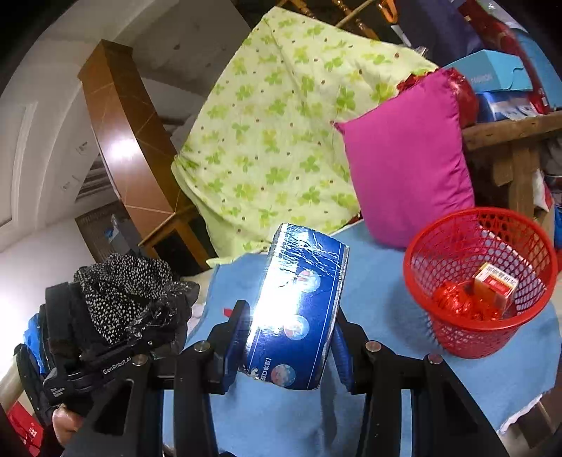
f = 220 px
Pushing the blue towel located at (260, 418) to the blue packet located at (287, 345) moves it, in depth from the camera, closer
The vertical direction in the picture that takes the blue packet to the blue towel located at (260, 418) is down.
